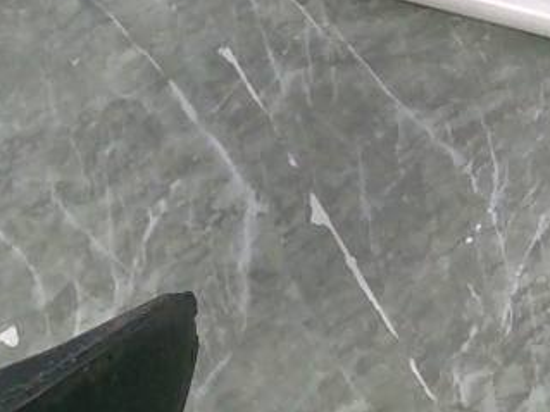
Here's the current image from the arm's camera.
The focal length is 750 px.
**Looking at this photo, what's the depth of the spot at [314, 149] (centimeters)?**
46.3 cm

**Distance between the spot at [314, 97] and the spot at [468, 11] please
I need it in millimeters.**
117 mm

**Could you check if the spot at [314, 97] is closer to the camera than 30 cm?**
no

